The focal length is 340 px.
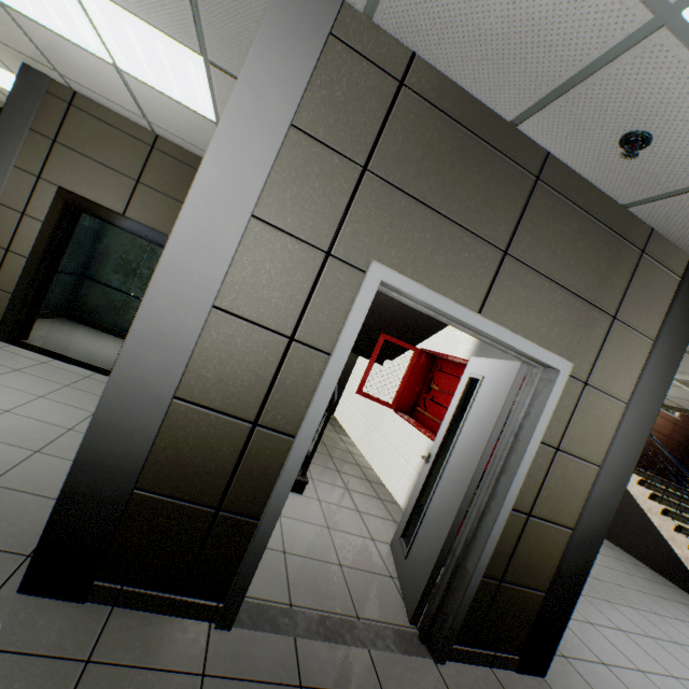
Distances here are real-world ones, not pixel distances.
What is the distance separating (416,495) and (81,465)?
2749 mm

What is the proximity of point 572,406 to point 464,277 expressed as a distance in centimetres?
124

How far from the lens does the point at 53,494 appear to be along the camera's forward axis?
7.57 feet

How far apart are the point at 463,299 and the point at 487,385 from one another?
110cm

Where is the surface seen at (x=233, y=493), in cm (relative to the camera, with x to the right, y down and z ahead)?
(-60, 81, 187)

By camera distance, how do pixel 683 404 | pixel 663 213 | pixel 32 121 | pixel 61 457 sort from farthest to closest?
pixel 683 404 → pixel 32 121 → pixel 61 457 → pixel 663 213

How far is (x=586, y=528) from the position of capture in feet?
8.25

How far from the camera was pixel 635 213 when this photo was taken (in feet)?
7.67

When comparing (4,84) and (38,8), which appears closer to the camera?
(38,8)

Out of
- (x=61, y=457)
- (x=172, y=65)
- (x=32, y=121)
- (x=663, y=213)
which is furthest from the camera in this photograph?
(x=32, y=121)

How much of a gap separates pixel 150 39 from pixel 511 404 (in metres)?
3.94

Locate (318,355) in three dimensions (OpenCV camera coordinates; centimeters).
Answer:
(-15, 6, 191)

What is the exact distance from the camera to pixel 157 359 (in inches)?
66.0

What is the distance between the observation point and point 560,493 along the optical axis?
2.46m

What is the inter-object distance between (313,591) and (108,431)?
180cm

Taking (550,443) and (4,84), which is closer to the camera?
(550,443)

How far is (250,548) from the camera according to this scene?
187 centimetres

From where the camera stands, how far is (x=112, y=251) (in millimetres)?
6820

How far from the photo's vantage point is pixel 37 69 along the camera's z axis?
419 centimetres

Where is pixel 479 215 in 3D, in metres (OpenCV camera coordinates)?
(0.81, -0.77, 2.06)

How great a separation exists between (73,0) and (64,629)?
4.14m

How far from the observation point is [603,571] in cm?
551

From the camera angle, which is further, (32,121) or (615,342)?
(32,121)
